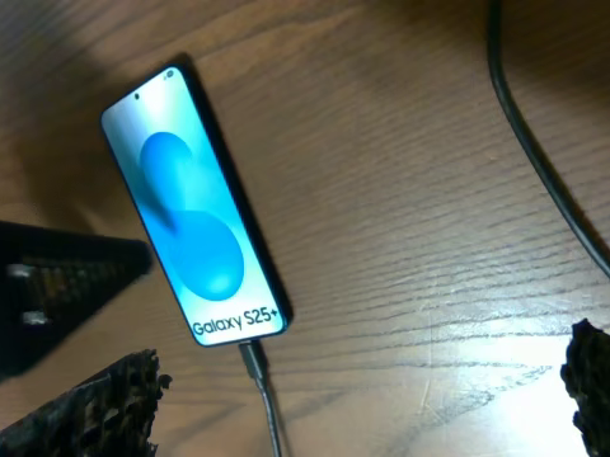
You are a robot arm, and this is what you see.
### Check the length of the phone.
155 millimetres

